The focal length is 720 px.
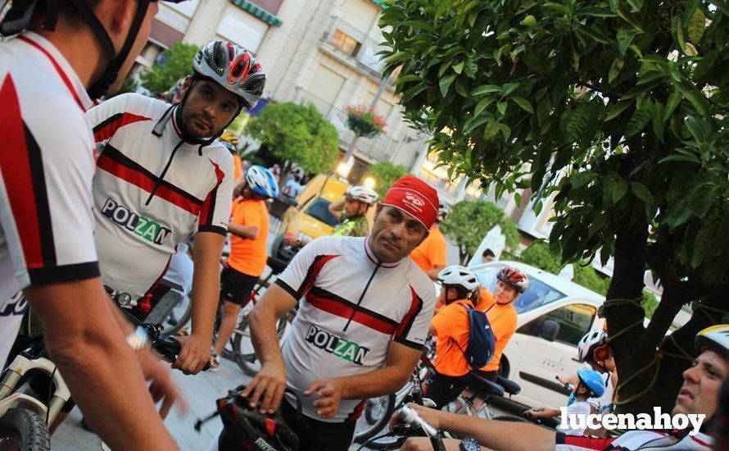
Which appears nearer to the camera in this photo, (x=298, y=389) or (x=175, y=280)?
(x=298, y=389)

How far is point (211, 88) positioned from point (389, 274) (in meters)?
1.27

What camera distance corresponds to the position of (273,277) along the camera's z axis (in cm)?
961

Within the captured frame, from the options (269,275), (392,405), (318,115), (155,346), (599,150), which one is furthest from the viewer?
(318,115)

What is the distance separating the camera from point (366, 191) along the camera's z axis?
8.41m

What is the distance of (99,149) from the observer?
10.9ft

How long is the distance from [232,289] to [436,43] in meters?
4.39

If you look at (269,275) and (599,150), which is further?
(269,275)

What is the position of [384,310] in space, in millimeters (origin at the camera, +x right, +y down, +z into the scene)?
(94, 398, 3357)

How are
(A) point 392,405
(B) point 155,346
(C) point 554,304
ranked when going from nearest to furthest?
(B) point 155,346 < (A) point 392,405 < (C) point 554,304

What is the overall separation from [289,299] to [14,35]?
204 cm

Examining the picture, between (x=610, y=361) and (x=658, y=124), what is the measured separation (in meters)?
3.96

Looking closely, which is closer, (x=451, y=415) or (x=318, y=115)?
(x=451, y=415)

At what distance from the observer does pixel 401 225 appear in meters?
3.43

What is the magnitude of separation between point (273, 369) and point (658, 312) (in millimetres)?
2358

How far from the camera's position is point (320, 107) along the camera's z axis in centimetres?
4059

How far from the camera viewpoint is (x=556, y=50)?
3141mm

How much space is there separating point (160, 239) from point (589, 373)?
15.4 ft

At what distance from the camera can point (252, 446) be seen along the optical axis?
262 centimetres

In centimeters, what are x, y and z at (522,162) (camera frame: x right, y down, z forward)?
(93, -37, 420)

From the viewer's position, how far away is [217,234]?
3.45m

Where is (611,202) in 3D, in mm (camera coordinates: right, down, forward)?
(1114, -105, 3227)

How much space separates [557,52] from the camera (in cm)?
315
